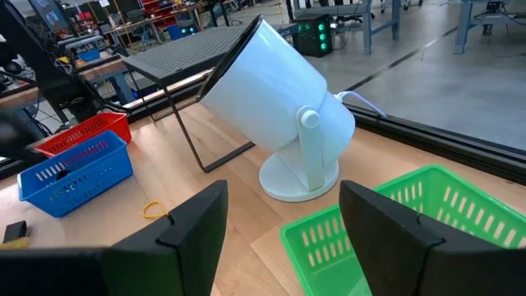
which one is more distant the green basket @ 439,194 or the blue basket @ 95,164 The blue basket
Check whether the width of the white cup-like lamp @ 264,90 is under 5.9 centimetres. No
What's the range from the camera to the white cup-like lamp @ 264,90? About 23.5 centimetres
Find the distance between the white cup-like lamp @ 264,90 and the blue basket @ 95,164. About 31.6 centimetres
